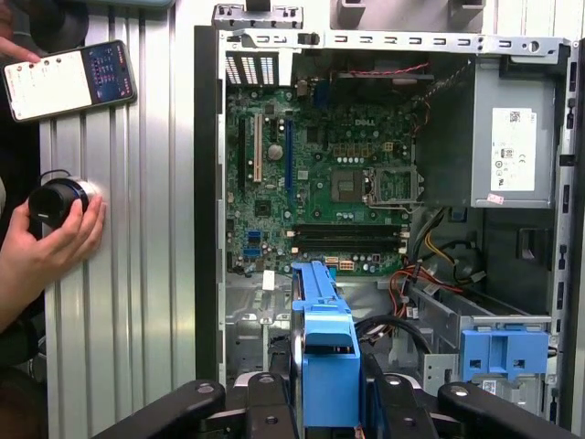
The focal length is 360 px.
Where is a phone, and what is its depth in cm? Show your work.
Pixel: (69, 77)
Edges: (63, 52), (75, 110)
Size in the image = √((75 − 63)² + (110 − 52)²) = 59 px
Real size ≈ 7.6 cm
Depth = focal length × real size ÷ size in the image = 360 × 7.6 ÷ 59 = 46.4 cm
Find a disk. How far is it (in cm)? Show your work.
Pixel: (324, 367)
Edges: (290, 349), (360, 349)
Size in the image = 360 − 290 = 70 px
Real size ≈ 2.7 cm
Depth = focal length × real size ÷ size in the image = 360 × 2.7 ÷ 70 = 13.9 cm
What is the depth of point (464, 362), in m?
0.34
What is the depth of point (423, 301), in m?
0.43
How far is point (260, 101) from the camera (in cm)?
46.7
